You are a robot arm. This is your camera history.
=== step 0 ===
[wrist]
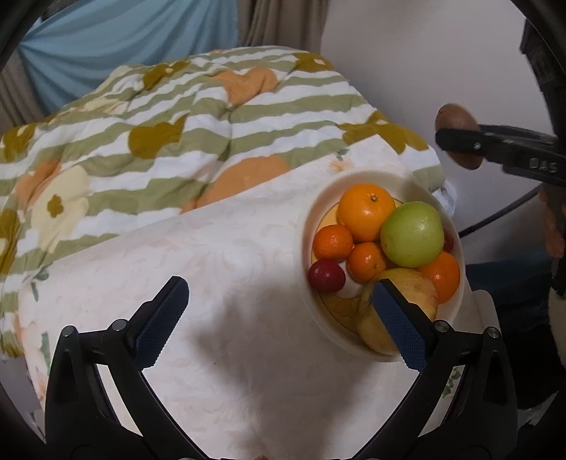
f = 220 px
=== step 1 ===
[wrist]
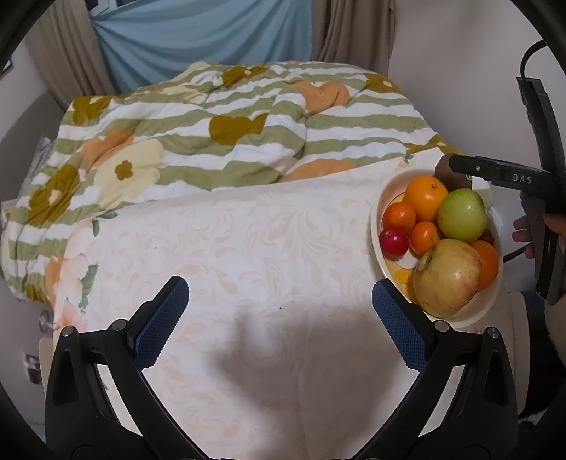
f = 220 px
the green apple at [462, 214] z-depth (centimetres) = 14.7
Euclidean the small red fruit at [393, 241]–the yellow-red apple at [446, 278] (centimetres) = 6.7
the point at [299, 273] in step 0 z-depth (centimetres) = 16.7
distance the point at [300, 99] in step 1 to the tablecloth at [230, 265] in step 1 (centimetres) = 59.3
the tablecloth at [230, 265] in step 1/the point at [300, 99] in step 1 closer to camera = tablecloth at [230, 265] in step 1
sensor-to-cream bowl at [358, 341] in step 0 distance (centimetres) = 15.1
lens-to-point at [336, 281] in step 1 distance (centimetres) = 20.3
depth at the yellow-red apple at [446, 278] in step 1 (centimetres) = 13.1
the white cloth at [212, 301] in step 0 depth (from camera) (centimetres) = 18.1
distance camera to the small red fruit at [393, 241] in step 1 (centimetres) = 18.8
